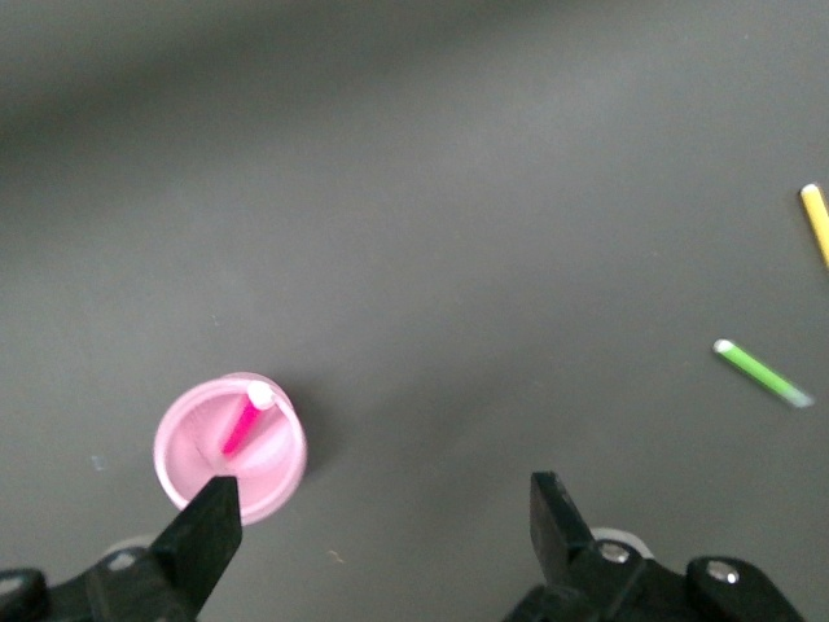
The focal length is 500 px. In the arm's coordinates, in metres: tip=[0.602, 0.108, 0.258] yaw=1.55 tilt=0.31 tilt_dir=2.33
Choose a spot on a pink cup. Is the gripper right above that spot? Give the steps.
Pink cup: at (197, 426)
Going straight down, the gripper lands at: (339, 430)
Gap right in the image ≈ -0.104 m
Gap up in the image ≈ 0.010 m
Image right, in the arm's axes = (cos(yaw), sin(yaw)) = (cos(1.55), sin(1.55)) = (0.021, 1.000)
Image up, in the arm's axes = (-sin(yaw), cos(yaw)) = (-1.000, 0.021)
Move = gap right · image right + gap up · image up = -0.104 · (0.021, 1.000) + 0.010 · (-1.000, 0.021) = (-0.012, -0.104) m
New position = tip + move = (0.602, 0.108) + (-0.012, -0.104) = (0.590, 0.004) m
Length of the move = √((-0.012)² + (-0.104)²) = 0.105 m
Lined up (within 0.02 m)? 0.105 ≥ 0.02, so no
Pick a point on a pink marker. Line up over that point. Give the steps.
Pink marker: at (261, 398)
Going straight down, the gripper lands at: (339, 430)
Gap right in the image ≈ -0.060 m
Gap up in the image ≈ 0.030 m
Image right, in the arm's axes = (cos(yaw), sin(yaw)) = (cos(1.55), sin(1.55)) = (0.021, 1.000)
Image up, in the arm's axes = (-sin(yaw), cos(yaw)) = (-1.000, 0.021)
Move = gap right · image right + gap up · image up = -0.060 · (0.021, 1.000) + 0.030 · (-1.000, 0.021) = (-0.031, -0.059) m
New position = tip + move = (0.602, 0.108) + (-0.031, -0.059) = (0.571, 0.049) m
Length of the move = √((-0.031)² + (-0.059)²) = 0.067 m
Lined up to begin with (within 0.02 m)? 0.067 ≥ 0.02, so no
